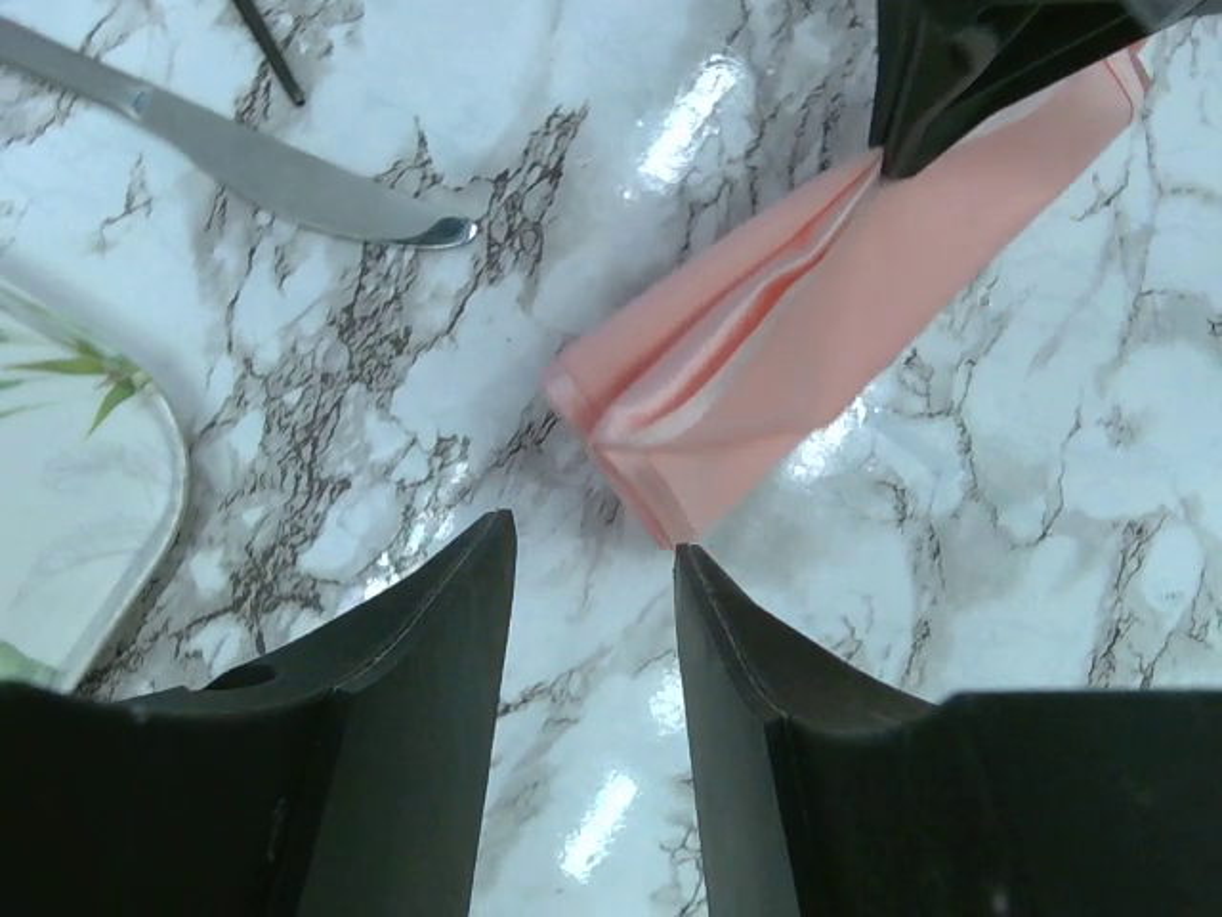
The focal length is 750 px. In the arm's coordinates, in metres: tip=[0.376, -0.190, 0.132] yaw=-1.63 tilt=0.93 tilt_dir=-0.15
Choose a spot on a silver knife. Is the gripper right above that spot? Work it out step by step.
Silver knife: pixel (281, 180)
Going straight down, the gripper lands at: (562, 537)
Gap right in the picture ~ -0.094 m
Gap up in the picture ~ 0.120 m
Picture right, in the arm's axes = (cos(yaw), sin(yaw)) = (cos(-1.63), sin(-1.63)) = (-0.059, -0.998)
Picture up, in the arm's axes = (-sin(yaw), cos(yaw)) = (0.998, -0.059)
Move = gap right * picture right + gap up * picture up = -0.094 * (-0.059, -0.998) + 0.120 * (0.998, -0.059) = (0.125, 0.087) m
New position = tip + move = (0.376, -0.190) + (0.125, 0.087) = (0.501, -0.103) m
Length of the move = sqrt(0.125**2 + 0.087**2) = 0.152 m
Lined up (within 0.02 m)? 0.152 >= 0.02, so no
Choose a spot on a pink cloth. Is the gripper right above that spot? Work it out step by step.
Pink cloth: pixel (745, 352)
Going straight down, the gripper lands at: (562, 537)
Gap right in the picture ~ 0.049 m
Gap up in the picture ~ 0.054 m
Picture right, in the arm's axes = (cos(yaw), sin(yaw)) = (cos(-1.63), sin(-1.63)) = (-0.059, -0.998)
Picture up, in the arm's axes = (-sin(yaw), cos(yaw)) = (0.998, -0.059)
Move = gap right * picture right + gap up * picture up = 0.049 * (-0.059, -0.998) + 0.054 * (0.998, -0.059) = (0.051, -0.052) m
New position = tip + move = (0.376, -0.190) + (0.051, -0.052) = (0.427, -0.242) m
Length of the move = sqrt(0.051**2 + (-0.052)**2) = 0.073 m
Lined up (within 0.02 m)? 0.073 >= 0.02, so no
